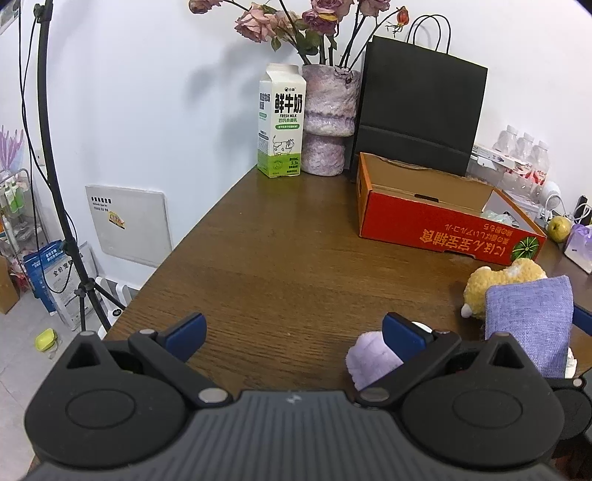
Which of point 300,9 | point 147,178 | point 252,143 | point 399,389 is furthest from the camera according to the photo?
point 147,178

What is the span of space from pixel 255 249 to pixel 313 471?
0.303 m

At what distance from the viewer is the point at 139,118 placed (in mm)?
683

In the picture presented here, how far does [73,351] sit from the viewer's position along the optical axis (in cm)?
6.5

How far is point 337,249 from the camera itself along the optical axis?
34.7 centimetres

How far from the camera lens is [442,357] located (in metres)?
0.074

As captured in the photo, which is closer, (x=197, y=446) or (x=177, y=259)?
(x=197, y=446)

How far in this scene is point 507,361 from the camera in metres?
0.071

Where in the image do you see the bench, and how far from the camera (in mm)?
(289, 252), 334 mm

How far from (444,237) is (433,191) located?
0.227 metres

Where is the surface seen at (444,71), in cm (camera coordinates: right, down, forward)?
(29.6, -34.6, 40.2)

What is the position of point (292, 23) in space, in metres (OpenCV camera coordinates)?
(-0.005, -0.427, 0.399)

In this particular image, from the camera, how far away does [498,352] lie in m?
0.076

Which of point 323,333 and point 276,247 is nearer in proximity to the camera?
point 323,333

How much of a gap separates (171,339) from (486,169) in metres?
0.650

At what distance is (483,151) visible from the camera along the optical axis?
1.564 ft

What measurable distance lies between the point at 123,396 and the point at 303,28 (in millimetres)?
573

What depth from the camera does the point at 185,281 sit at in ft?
0.899
